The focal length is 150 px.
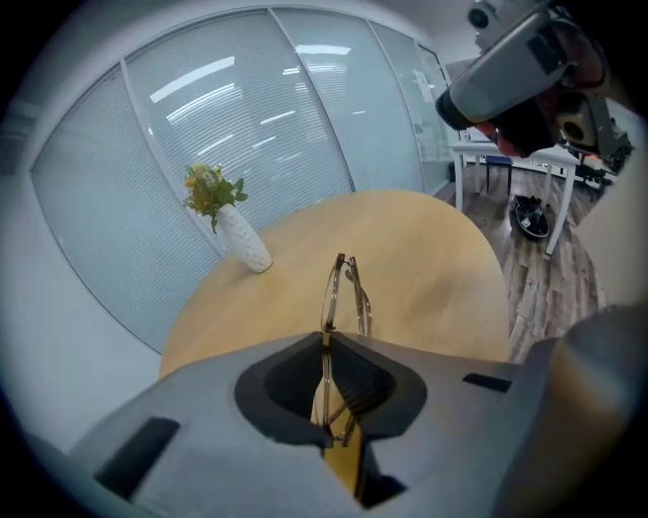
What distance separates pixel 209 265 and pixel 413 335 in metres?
1.099

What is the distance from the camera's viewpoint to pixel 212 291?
1.566ft

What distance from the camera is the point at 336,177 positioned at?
1.077 meters

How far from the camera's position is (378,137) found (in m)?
1.108

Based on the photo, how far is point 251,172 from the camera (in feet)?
2.622

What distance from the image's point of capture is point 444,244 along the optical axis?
0.756 ft

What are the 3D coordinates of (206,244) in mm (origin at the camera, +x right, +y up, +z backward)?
(-730, 83, -804)

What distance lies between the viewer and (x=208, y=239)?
79.6cm

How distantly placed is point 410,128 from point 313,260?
6.273 feet

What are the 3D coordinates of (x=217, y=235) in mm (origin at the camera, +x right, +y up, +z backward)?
(-654, 138, -817)

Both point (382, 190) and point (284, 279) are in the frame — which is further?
point (382, 190)

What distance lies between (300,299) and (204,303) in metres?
0.409

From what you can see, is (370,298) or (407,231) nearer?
(370,298)

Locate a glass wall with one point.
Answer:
(201, 141)

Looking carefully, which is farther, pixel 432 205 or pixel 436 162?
pixel 436 162

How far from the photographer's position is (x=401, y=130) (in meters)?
1.186

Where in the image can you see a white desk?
(555, 157)

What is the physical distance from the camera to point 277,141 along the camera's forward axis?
2.611ft

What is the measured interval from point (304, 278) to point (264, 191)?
0.794 meters
